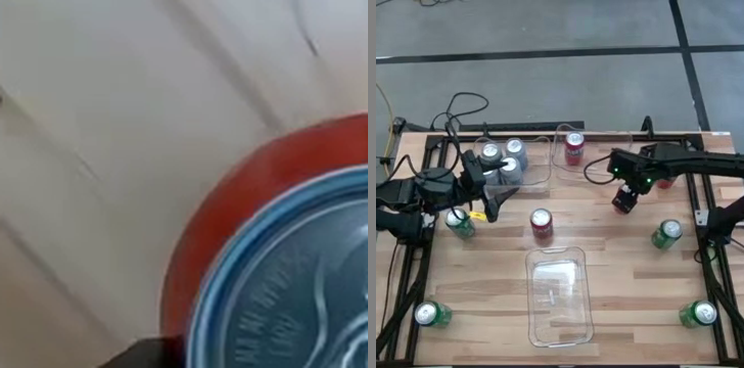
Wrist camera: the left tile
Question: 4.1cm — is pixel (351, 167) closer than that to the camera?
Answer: no

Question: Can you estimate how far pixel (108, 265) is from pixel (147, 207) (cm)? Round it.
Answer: 2cm

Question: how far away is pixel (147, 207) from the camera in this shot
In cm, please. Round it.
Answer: 22cm

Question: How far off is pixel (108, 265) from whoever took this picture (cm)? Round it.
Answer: 22cm

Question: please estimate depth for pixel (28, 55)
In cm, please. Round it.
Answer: 21cm

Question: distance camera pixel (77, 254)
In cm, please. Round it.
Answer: 22cm

